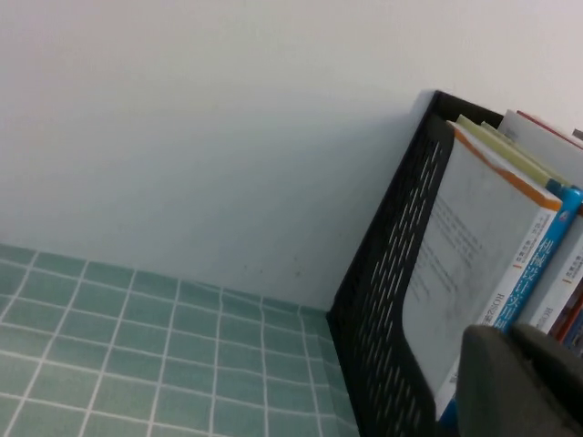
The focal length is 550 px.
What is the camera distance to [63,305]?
0.537 m

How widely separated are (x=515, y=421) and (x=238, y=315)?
55.4cm

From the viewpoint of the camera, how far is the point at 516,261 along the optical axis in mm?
370

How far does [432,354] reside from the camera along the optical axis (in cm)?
44.0

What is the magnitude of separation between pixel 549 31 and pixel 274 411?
0.459m

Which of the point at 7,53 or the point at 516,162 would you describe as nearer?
the point at 516,162

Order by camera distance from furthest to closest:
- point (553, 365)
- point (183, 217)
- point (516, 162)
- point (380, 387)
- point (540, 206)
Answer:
point (183, 217) > point (380, 387) > point (516, 162) > point (540, 206) > point (553, 365)

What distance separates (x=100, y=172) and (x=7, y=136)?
9.1cm

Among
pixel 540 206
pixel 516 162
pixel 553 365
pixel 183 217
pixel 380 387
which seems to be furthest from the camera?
pixel 183 217

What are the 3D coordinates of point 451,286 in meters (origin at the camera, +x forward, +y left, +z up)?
(0.439, -0.124, -0.048)

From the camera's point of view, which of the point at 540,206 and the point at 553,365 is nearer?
the point at 553,365

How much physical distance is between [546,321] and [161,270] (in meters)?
0.408

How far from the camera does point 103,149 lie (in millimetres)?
562

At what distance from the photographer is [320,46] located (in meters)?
0.541

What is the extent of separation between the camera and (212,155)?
578 millimetres

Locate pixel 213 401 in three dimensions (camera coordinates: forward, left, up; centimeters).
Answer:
(49.1, 7.1, -15.5)

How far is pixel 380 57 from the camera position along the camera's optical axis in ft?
1.811

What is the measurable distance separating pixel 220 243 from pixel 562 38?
1.366ft

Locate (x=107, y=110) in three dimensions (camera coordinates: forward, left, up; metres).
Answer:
(0.545, 0.182, 0.112)

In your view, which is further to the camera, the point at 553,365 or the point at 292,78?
the point at 292,78

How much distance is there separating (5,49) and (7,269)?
0.693 ft

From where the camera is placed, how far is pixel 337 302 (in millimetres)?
662

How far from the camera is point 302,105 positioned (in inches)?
22.23
